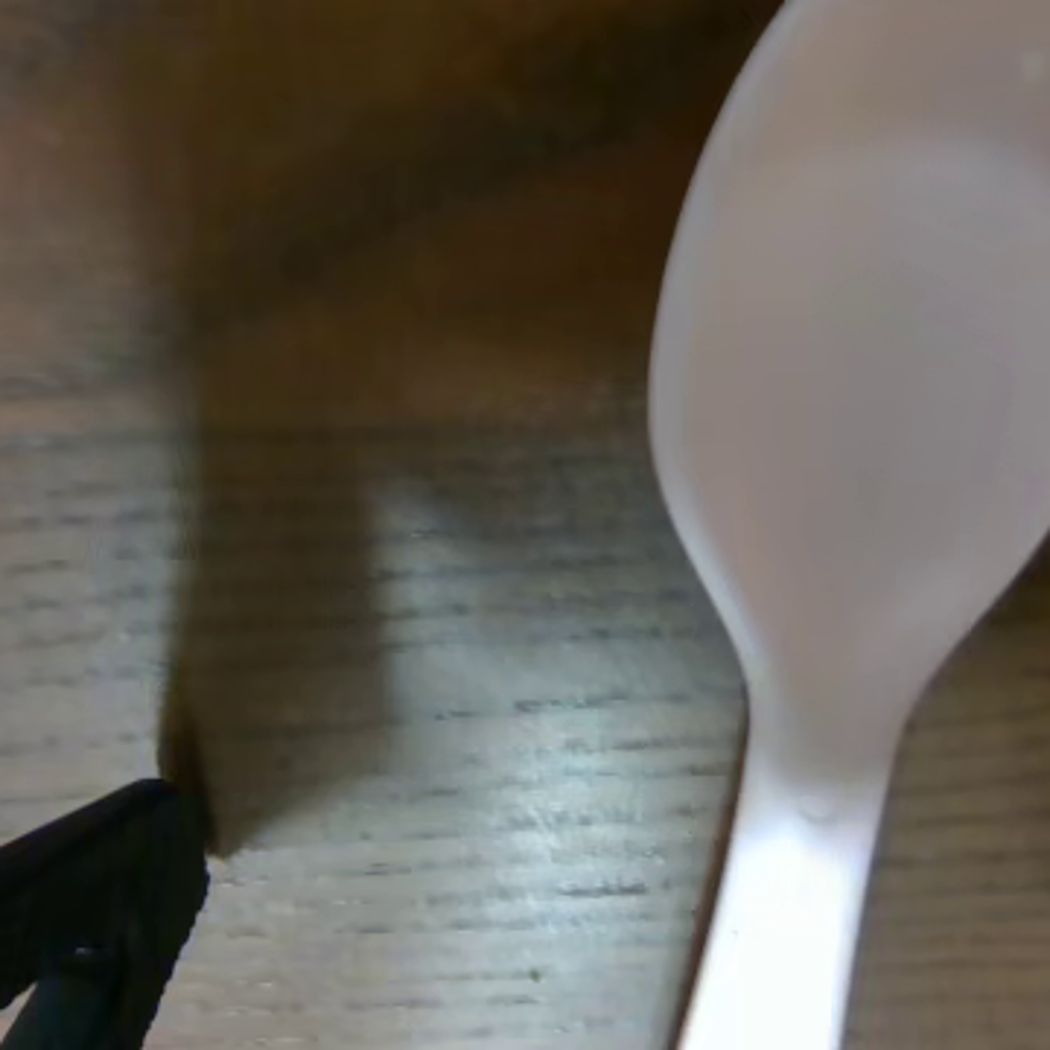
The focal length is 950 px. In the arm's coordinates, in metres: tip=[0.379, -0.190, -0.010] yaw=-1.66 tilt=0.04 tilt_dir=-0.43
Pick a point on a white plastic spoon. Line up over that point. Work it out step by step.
White plastic spoon: pixel (899, 272)
Going straight down, the gripper lands at: (634, 849)
Offset right in the picture ≈ 0.019 m
Offset up in the picture ≈ 0.059 m
Picture right, in the arm's axes = (cos(yaw), sin(yaw)) = (cos(-1.66), sin(-1.66)) = (-0.089, -0.996)
Picture up, in the arm's axes = (-sin(yaw), cos(yaw)) = (0.996, -0.089)
Move = offset right × picture right + offset up × picture up = 0.019 × (-0.089, -0.996) + 0.059 × (0.996, -0.089) = (0.057, -0.024) m
New position = tip + move = (0.379, -0.190) + (0.057, -0.024) = (0.436, -0.214) m
Distance to move = √(0.057² + (-0.024)²) = 0.062 m
Lined up before the move (within 0.02 m)? 0.062 ≥ 0.02, so no
